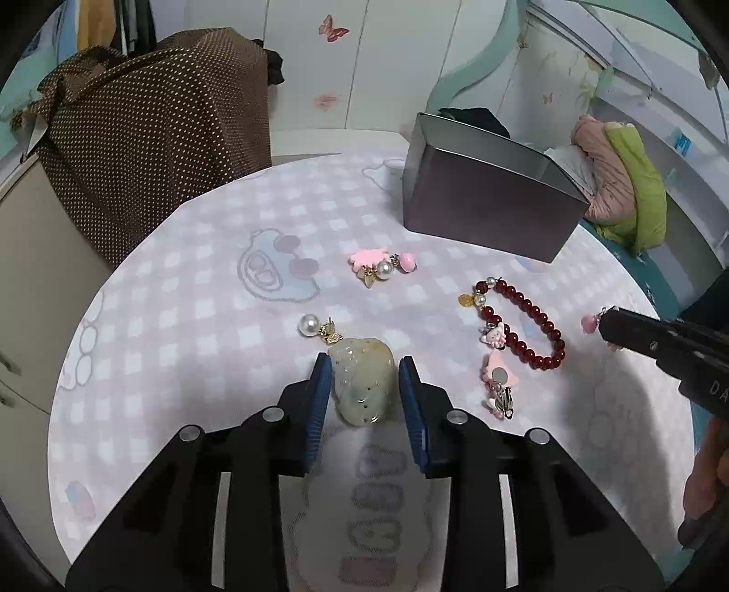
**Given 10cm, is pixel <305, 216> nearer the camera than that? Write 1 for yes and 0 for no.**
0

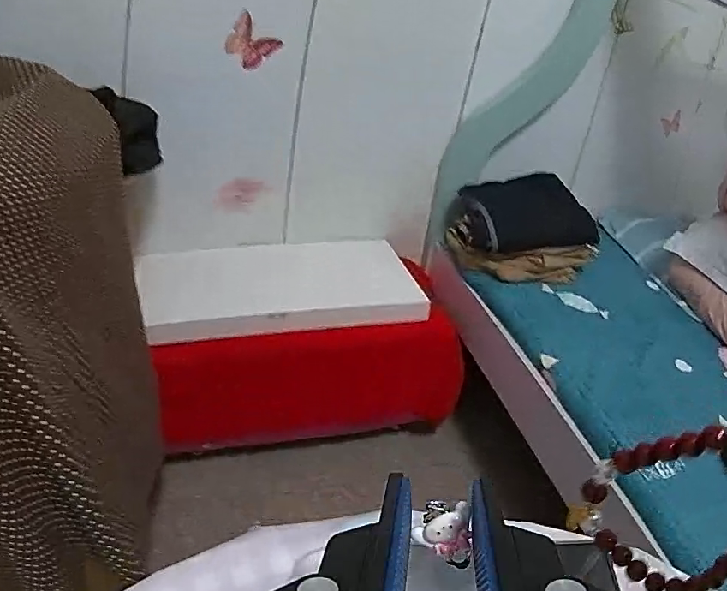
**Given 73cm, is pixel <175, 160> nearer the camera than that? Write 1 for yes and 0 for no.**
0

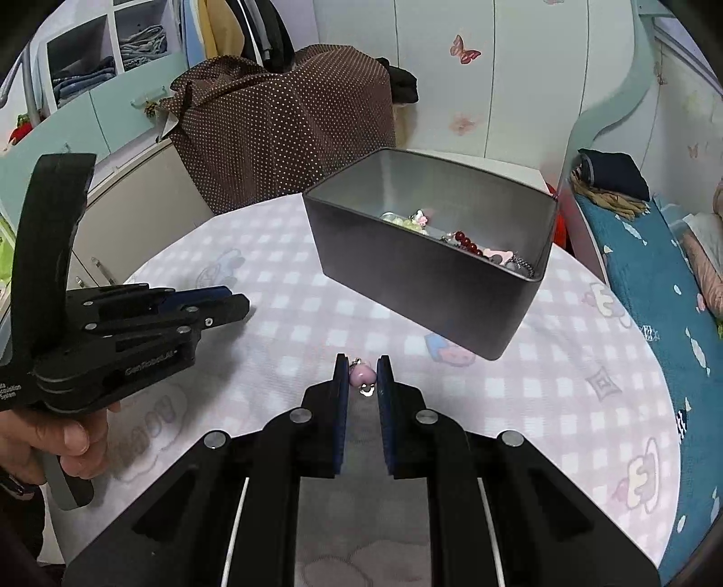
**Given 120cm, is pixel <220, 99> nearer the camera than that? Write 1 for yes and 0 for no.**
1

